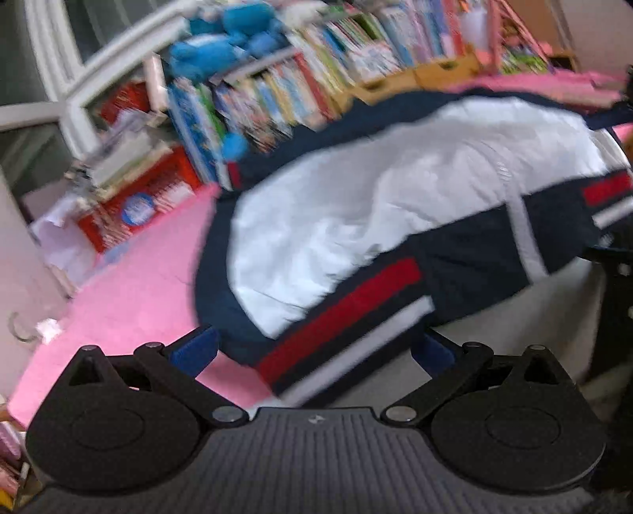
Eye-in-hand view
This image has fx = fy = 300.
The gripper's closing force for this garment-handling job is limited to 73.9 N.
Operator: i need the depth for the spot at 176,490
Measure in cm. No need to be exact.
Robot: 3
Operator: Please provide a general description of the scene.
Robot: A navy and white garment with red and white stripes is held up or spread out in front of a black gripper. Behind it are a pink covering, a row of books, blue plush items and a red basket holding papers. A white-framed window or glazed door stands at the upper left.
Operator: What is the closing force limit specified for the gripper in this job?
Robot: The closing force limit is 73.9 N.
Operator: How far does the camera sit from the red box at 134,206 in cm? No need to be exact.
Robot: 62
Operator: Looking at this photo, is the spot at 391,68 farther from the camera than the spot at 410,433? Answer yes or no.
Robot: yes
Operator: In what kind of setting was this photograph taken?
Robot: A cluttered indoor room.
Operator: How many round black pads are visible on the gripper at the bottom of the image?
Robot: Two round pads.
